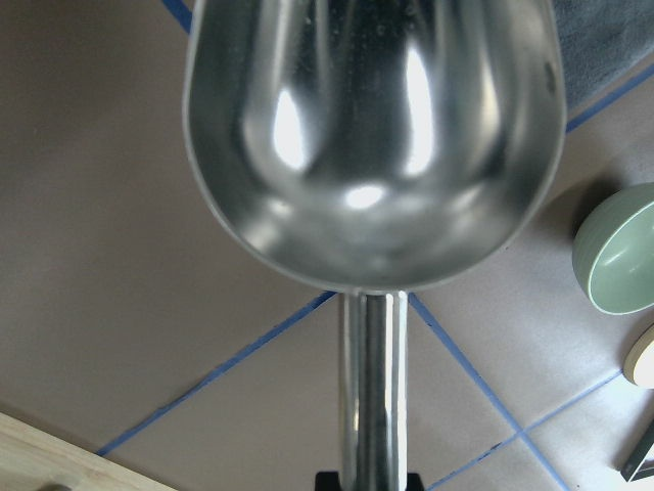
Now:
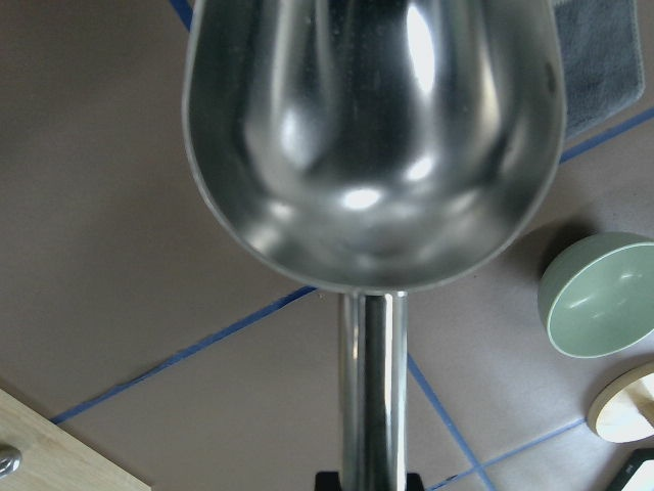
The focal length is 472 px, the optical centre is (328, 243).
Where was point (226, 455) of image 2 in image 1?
[275, 459]
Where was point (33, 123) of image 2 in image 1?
[39, 155]
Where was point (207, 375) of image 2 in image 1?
[249, 385]
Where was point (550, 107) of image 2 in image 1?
moved
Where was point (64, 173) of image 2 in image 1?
[79, 203]
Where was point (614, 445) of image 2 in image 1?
[650, 391]
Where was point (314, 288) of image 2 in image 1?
hidden
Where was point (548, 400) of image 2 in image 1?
[585, 358]
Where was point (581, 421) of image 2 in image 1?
[618, 373]
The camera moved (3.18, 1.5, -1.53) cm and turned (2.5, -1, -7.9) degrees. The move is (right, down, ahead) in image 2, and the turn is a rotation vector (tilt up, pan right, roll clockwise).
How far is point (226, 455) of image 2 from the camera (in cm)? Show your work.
In image 1: (275, 459)
Lens distortion: small
Without the rotation = (275, 459) rotated by (-2.5, 1, 7.9) degrees = (251, 475)
Shift in x = 251 - 226 = 25 px
Pixels from centre = 251 - 328 = -77 px
Depth = (focal length × move right - pixels from centre × move ahead) / shift = (472 × 3.18 - (-77) × (-1.53)) / 25 = (1500.96 - 117.81) / 25 = 1383.15 / 25 = 55.3 cm
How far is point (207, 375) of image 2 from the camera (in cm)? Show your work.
In image 1: (249, 385)
Lens distortion: small
Without the rotation = (249, 385) rotated by (-2.5, 1, 7.9) degrees = (236, 395)
Shift in x = 236 - 207 = 29 px
Pixels from centre = 236 - 328 = -92 px
Depth = (focal length × move right - pixels from centre × move ahead) / shift = (472 × 3.18 - (-92) × (-1.53)) / 29 = (1500.96 - 140.76) / 29 = 1360.2 / 29 = 46.9 cm
